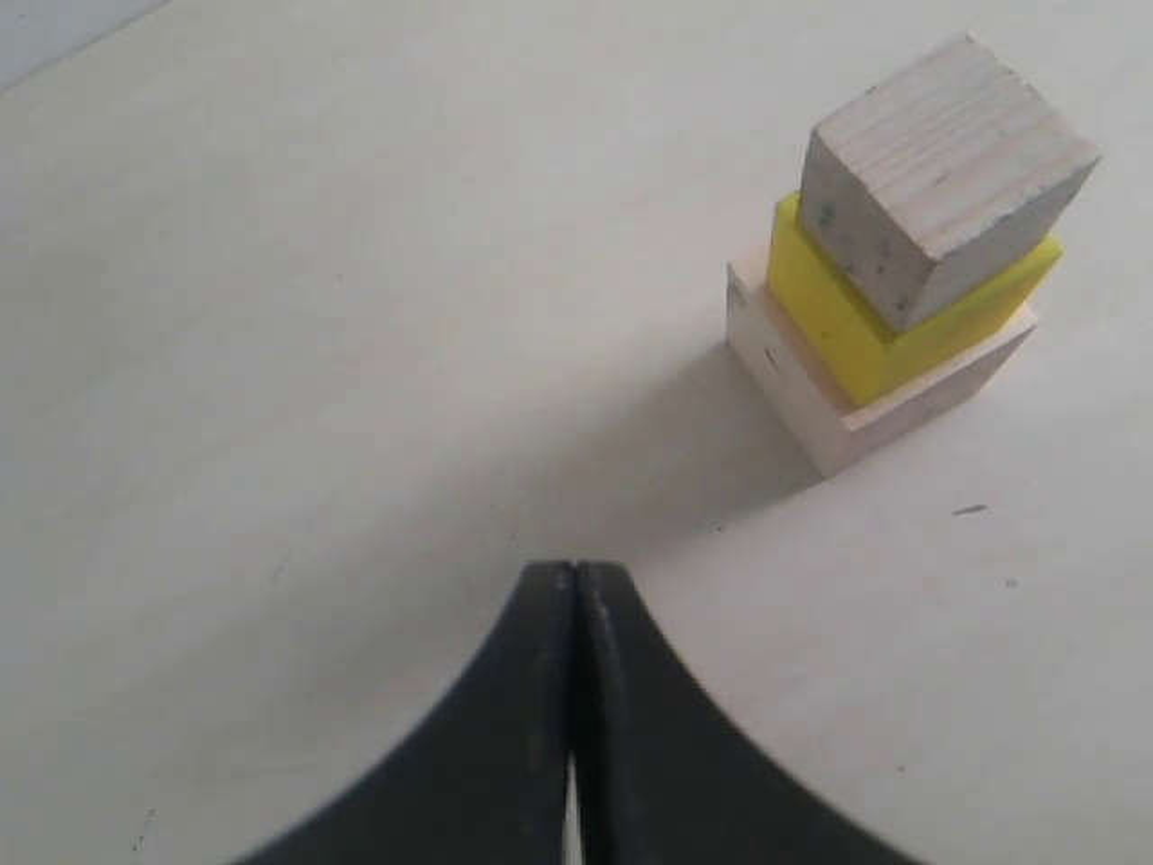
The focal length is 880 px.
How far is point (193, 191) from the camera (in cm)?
49.9
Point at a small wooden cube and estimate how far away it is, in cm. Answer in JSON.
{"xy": [946, 170], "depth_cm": 22.4}
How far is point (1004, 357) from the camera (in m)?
0.346
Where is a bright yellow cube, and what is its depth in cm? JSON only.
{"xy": [871, 359], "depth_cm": 27.7}
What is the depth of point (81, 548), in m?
0.436
